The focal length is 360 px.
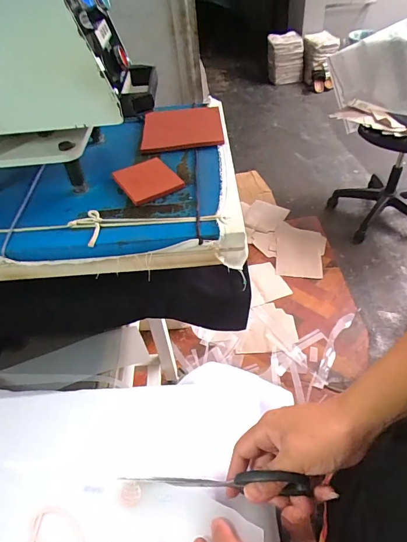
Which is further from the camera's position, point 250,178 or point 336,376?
point 250,178

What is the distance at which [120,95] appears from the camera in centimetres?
45.4

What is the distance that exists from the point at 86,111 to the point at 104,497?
1.430 ft

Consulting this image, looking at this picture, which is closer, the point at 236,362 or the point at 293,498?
the point at 293,498

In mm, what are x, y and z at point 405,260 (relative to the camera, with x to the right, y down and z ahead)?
(968, -49, 1719)

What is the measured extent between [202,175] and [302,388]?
1024 mm

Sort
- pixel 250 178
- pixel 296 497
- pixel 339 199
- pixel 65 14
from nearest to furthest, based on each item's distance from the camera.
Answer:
pixel 296 497
pixel 65 14
pixel 339 199
pixel 250 178

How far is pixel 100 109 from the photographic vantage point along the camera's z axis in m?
0.444

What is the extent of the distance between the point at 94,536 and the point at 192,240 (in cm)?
31.6

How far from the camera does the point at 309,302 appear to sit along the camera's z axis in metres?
1.556

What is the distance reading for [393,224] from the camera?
73.49 inches

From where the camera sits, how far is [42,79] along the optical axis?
16.61 inches

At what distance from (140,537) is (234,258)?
308mm

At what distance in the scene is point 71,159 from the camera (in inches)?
18.81

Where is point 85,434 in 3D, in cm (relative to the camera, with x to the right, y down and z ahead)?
(-13.2, 18.2, 40.0)

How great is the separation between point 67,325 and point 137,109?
0.335m

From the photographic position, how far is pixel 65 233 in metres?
0.462

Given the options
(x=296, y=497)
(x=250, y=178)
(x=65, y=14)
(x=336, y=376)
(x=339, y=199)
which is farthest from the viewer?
(x=250, y=178)

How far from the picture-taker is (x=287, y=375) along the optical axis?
4.407 ft

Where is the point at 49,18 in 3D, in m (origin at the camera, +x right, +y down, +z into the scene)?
(-0.162, -0.266, 0.378)

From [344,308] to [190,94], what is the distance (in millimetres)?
1125

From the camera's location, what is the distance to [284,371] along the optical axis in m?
1.352

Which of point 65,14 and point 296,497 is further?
point 65,14
